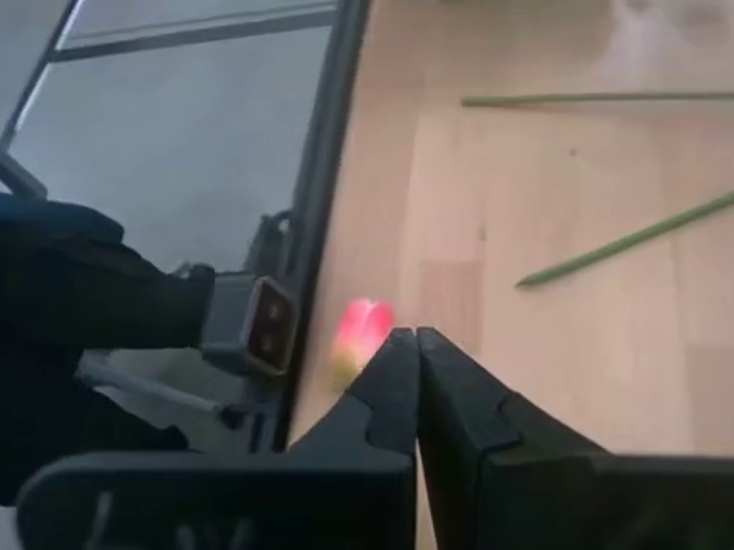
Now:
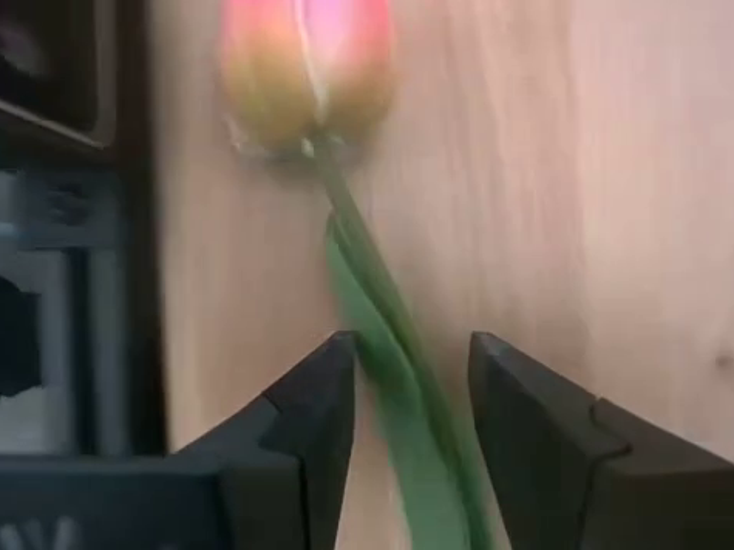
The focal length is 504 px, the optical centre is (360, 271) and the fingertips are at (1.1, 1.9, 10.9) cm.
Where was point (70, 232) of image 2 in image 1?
[260, 406]
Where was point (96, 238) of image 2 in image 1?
[269, 411]
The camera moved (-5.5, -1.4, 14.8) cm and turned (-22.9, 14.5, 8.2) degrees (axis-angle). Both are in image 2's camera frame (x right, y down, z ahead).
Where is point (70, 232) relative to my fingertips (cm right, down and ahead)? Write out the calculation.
Same point in image 1: (260, 406)
Lens distortion: small
Without the rotation = (260, 406) rotated by (22.9, -14.5, -8.2) degrees = (129, 226)
Shift in x = 129 - 70 = 59 px
Pixels from centre = 129 - 360 = -231 px
Depth = (focal length * move right - pixels from centre * move ahead) / shift = (504 * (-5.5) - (-231) * 14.8) / 59 = (-2772 - (-3418.8)) / 59 = 646.8 / 59 = 11.0 cm
Right of the camera = (x - centre x) * depth / focal length = (70 - 360) * 11.0 / 504 = -6.3 cm
Down from the camera = (y - centre y) * depth / focal length = (232 - 271) * 11.0 / 504 = -0.9 cm
From the fingertips = (right, down, depth) - fingertips = (-6.3, -0.9, 11.0) - (1.1, 1.9, 10.9) = (-7.4, -2.8, 0.1) cm
Between the fingers? no
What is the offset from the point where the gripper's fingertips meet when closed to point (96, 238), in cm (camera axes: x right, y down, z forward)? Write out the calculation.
Same point in image 1: (269, 411)
Lens distortion: small
Without the rotation = (269, 411) rotated by (22.9, -14.5, -8.2) degrees = (140, 230)
Shift in x = 140 - 96 = 44 px
Pixels from centre = 140 - 360 = -220 px
Depth = (focal length * move right - pixels from centre * move ahead) / shift = (504 * (-5.5) - (-220) * 14.8) / 44 = (-2772 - (-3256)) / 44 = 484 / 44 = 11.0 cm
Right of the camera = (x - centre x) * depth / focal length = (96 - 360) * 11.0 / 504 = -5.8 cm
Down from the camera = (y - centre y) * depth / focal length = (238 - 271) * 11.0 / 504 = -0.7 cm
From the fingertips = (right, down, depth) - fingertips = (-5.8, -0.7, 11.0) - (1.1, 1.9, 10.9) = (-6.9, -2.6, 0.1) cm
Between the fingers? no
